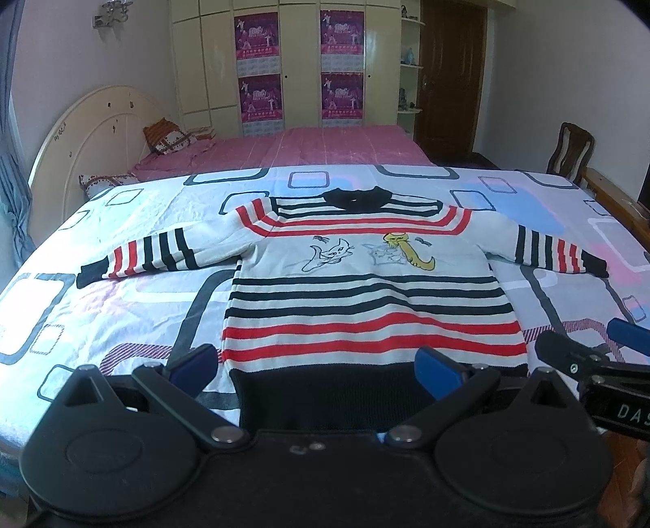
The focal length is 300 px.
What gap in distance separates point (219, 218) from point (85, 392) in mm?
571

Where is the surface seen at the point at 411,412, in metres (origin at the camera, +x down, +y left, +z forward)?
(0.149, -0.102, 0.291)

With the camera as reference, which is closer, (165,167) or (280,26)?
(165,167)

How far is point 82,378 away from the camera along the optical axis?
0.07 m

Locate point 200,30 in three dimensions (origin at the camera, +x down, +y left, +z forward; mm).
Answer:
(-2134, 1017, 1839)

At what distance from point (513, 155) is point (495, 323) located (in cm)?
311.8

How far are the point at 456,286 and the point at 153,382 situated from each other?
44.6cm

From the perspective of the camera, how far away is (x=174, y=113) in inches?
85.40

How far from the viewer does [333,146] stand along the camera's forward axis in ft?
5.56

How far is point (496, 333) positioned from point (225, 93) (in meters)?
2.80

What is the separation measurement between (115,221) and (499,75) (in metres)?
3.72

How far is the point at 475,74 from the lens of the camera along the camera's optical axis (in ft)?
8.43

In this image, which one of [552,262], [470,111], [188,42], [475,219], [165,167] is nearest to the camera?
[552,262]

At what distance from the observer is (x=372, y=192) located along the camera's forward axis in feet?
2.20

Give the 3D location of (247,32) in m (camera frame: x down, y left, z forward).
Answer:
(-2.084, 0.601, 1.931)

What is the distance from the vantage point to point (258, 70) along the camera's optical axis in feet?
7.17

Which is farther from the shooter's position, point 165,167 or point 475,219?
point 165,167

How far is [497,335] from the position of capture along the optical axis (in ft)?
1.17

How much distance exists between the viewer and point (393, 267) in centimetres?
47.7

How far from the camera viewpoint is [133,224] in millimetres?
612

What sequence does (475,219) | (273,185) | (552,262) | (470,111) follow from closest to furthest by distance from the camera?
(552,262) → (475,219) → (273,185) → (470,111)

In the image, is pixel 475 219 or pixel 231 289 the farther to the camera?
pixel 475 219

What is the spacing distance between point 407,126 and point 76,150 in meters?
3.01
